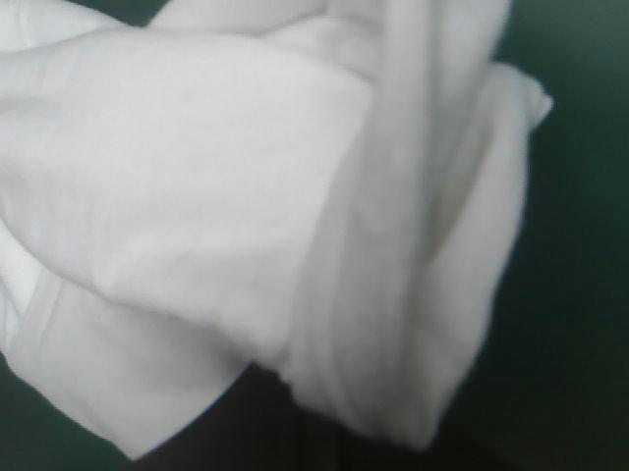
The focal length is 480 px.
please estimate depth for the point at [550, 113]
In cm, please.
Approx. 9.3 cm.
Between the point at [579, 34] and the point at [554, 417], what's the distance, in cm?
Approx. 7.6 cm.
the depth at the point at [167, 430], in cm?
Approx. 13.5 cm.
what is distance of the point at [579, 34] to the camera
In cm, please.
Approx. 8.8 cm.
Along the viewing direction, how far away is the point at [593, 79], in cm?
Approx. 8.8 cm.
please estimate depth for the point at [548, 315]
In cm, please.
Approx. 10.0 cm.
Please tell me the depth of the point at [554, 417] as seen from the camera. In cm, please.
Approx. 10.3 cm.
